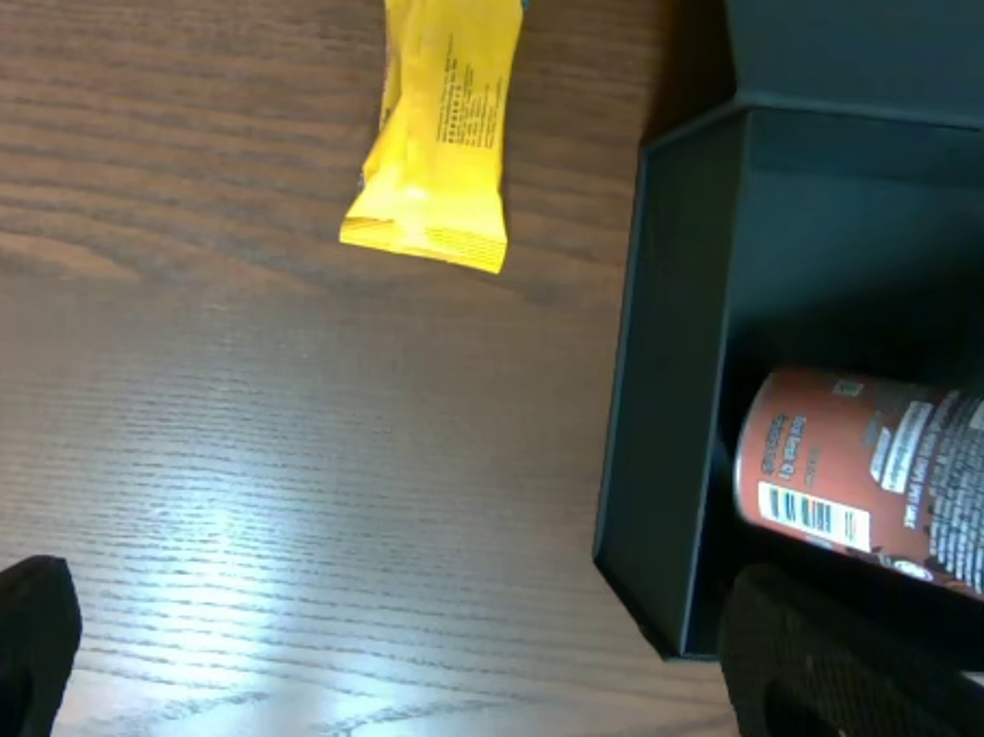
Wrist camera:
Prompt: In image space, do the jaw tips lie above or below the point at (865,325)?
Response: Below

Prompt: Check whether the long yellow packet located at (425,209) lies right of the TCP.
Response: Yes

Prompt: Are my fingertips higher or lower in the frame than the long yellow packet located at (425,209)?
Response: Lower

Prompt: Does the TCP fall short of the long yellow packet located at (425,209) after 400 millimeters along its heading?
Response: No

